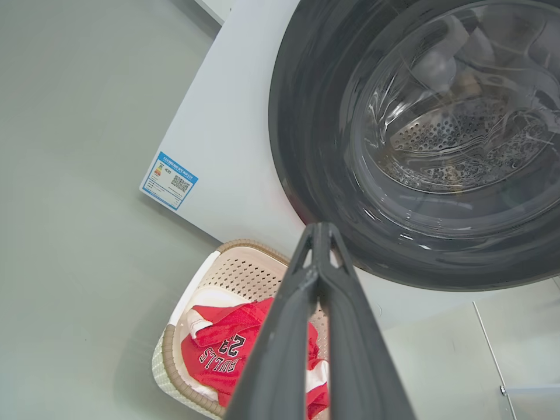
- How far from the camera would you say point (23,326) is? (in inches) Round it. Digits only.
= 15
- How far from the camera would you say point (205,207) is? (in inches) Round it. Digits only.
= 20
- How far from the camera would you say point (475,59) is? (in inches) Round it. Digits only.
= 12
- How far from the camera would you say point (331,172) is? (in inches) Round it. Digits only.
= 15
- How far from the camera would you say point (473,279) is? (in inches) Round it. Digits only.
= 17
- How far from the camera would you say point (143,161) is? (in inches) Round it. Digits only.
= 24
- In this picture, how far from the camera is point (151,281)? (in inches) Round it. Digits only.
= 20
